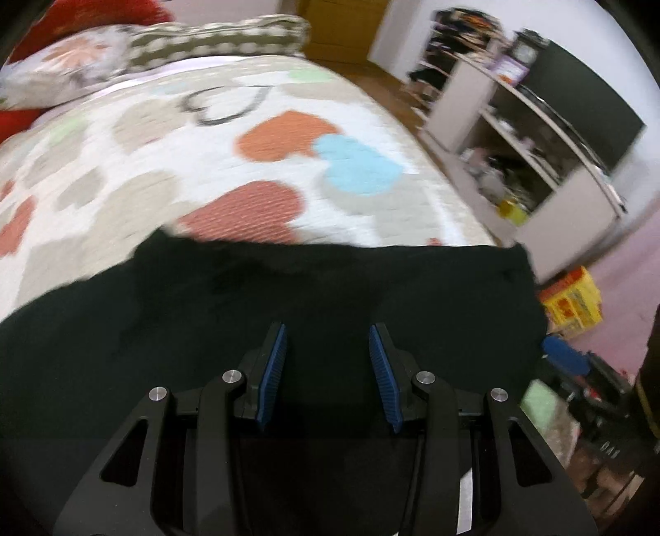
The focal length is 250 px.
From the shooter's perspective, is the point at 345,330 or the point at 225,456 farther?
the point at 345,330

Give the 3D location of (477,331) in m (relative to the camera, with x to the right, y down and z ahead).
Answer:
(0.106, 0.044, 0.152)

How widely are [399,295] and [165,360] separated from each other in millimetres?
140

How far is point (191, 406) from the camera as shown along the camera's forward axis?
6.5 cm

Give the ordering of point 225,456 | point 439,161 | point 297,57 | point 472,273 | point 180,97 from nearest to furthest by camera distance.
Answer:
point 225,456 → point 472,273 → point 180,97 → point 297,57 → point 439,161

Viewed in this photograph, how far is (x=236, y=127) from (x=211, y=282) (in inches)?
7.49

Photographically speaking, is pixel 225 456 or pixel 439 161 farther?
pixel 439 161

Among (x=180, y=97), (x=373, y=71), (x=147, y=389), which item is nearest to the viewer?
(x=147, y=389)

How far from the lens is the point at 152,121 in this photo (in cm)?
21.2

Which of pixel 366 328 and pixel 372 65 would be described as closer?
pixel 366 328

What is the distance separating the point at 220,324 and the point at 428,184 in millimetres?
247

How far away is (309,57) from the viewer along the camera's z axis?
6.438 feet

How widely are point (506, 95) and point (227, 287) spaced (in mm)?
1547

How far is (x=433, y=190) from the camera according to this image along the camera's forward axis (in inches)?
9.90

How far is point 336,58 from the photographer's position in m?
2.08

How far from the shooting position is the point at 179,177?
18.1 cm

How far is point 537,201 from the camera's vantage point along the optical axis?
39.96 inches

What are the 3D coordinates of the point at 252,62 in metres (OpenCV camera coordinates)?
(-0.141, -0.393, 0.348)

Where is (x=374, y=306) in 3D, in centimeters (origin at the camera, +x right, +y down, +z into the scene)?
(2.8, 2.2, 14.8)

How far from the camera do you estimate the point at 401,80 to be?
6.536ft

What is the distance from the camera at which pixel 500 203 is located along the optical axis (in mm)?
1067

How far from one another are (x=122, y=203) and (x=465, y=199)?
1.45 metres

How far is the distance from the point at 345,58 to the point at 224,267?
3.10m
